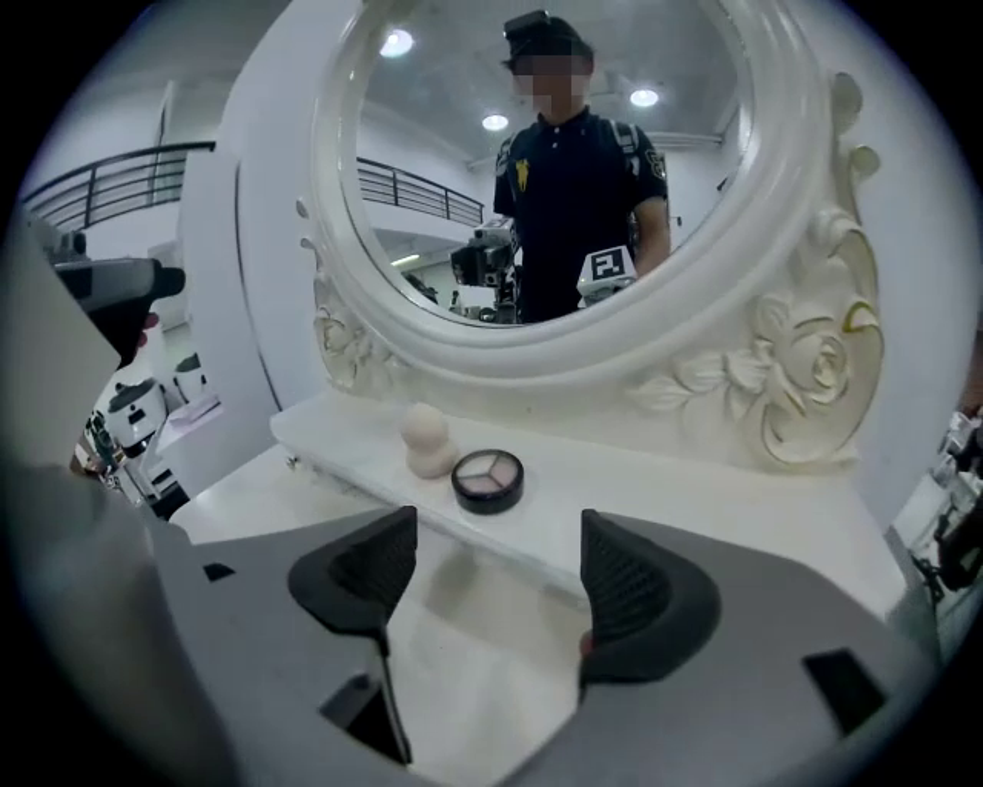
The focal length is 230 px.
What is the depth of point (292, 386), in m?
0.674
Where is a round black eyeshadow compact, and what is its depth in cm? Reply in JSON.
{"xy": [490, 480], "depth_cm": 15.0}
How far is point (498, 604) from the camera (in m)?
0.156
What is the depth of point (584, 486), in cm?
16.0
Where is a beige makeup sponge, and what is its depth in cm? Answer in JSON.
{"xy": [426, 440], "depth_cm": 16.5}
